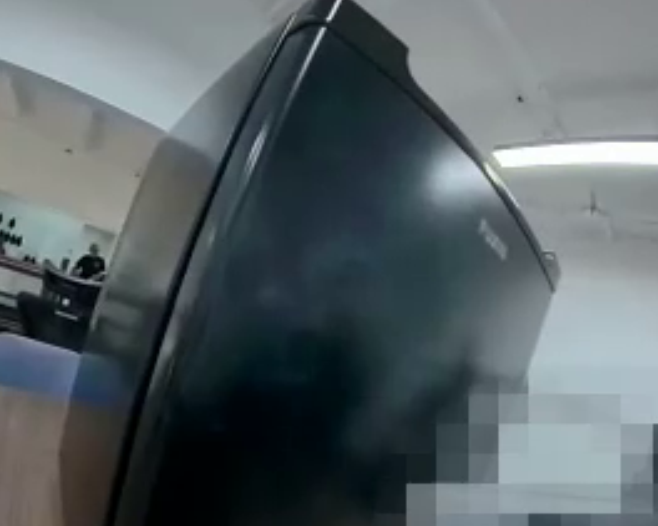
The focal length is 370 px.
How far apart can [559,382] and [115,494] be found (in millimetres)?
3866

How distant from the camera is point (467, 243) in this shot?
30.2 centimetres

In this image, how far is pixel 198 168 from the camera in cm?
25.1

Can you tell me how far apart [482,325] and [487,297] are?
0.081 feet

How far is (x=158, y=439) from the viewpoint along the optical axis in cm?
16.5

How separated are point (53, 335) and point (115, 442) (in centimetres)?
150.4

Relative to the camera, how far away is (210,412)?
7.08 inches

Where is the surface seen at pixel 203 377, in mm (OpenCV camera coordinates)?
(-64, 56, 179)

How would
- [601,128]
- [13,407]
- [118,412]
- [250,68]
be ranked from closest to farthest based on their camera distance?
[118,412] < [250,68] < [13,407] < [601,128]

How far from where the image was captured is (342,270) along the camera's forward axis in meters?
0.227

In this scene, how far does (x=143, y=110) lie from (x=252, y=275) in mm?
3003

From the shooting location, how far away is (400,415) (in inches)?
10.42

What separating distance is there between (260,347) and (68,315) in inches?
59.53

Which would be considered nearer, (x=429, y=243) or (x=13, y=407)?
(x=429, y=243)

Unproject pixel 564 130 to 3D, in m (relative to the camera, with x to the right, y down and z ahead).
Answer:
(1.852, -1.158, 2.911)

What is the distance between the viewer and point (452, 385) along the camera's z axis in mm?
305

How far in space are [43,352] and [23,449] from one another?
512mm

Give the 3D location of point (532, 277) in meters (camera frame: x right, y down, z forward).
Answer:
(0.217, 0.006, 0.391)

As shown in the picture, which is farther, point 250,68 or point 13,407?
point 13,407

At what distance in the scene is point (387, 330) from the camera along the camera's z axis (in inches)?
9.88

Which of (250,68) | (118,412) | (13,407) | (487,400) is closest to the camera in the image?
(118,412)

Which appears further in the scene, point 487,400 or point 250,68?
point 487,400

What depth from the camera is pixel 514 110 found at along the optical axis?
3.036 metres
